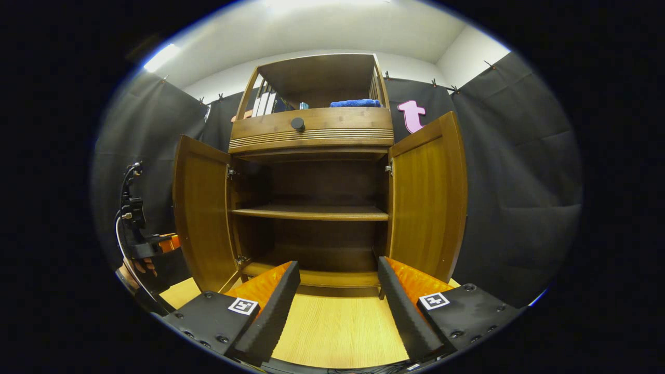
closer to camera: point (405, 213) or the shoe cabinet at (311, 135)? Return JSON. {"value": "point (405, 213)"}
Depth to point (436, 270), please. Answer in inches. Return JSON. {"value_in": 2.8}
Between point (306, 173) and point (371, 155), which is at greater depth? Return JSON. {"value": "point (306, 173)"}
How long would a straight line from point (251, 108) to the shoe cabinet at (311, 135) be, in inches? Return JSON. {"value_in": 12.4}
quick q: point (251, 108) farther from cam than point (200, 172)? Return JSON. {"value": true}
how far apart point (371, 155) and point (200, 172)
Answer in inches. Return JSON. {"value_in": 7.2}
How far into the scene is point (432, 131), counting from the camera, in inches? Return JSON. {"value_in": 3.1}
